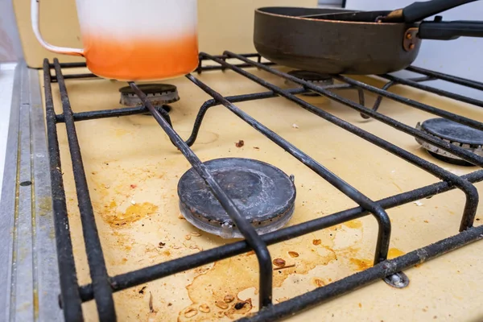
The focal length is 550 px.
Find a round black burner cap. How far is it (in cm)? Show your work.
Pixel: (244, 191)
Opposite edges: (179, 198), (295, 195)
Span in pixels = √((295 − 179)² + (198 − 195)²) = 116 px
Real span ≈ 10.8 cm
Distance from the camera = focal length × real span ÷ span in pixels = 550 × 10.8 ÷ 116 = 51.2 cm
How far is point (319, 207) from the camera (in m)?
0.540
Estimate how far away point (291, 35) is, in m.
0.736
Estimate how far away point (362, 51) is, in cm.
71.7
